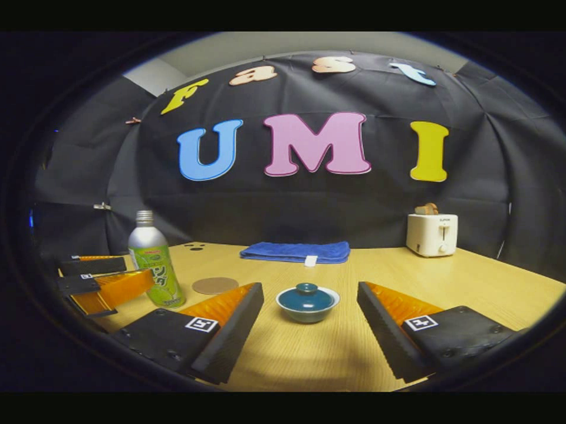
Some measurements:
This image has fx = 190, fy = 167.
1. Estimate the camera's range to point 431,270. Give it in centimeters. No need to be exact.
33 centimeters
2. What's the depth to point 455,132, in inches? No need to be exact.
17 inches
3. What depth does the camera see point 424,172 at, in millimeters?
516 millimeters
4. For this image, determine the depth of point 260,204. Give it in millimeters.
712 millimeters
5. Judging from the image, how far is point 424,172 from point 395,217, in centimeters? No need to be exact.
22 centimeters
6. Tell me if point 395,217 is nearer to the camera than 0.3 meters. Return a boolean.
false
